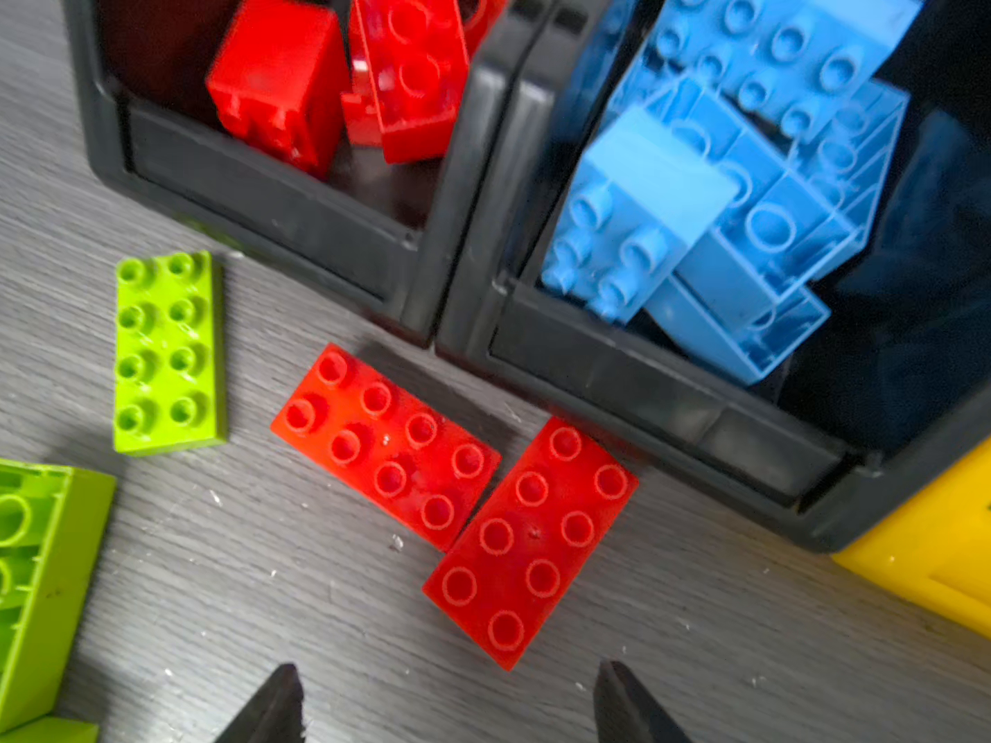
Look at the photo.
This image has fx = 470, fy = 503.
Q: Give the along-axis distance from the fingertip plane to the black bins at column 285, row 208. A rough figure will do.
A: Estimated 8 centimetres.
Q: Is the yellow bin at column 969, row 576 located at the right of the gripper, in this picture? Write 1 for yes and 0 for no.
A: 1
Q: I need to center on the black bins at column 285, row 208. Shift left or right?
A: Left.
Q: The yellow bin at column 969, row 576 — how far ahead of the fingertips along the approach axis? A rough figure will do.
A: Still 2 centimetres.
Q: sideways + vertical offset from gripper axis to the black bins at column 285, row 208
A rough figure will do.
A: It's 5 centimetres left and 8 centimetres up.
